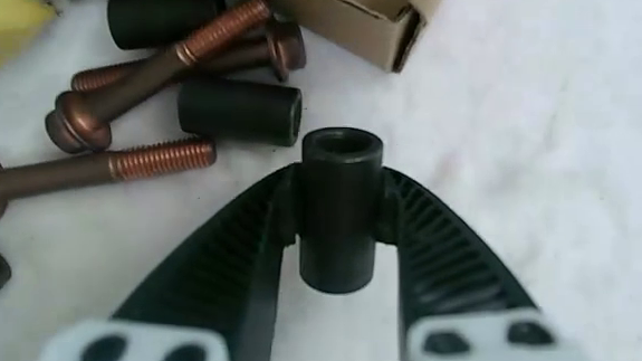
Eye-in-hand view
Prompt: need width of the black sleeve
[m]
Response: around 0.019 meters

Prompt: Okay, and how long is the black sleeve? [m]
Response: around 0.042 meters

Prompt: distance camera the black sleeve
[m]
Response: around 0.117 meters

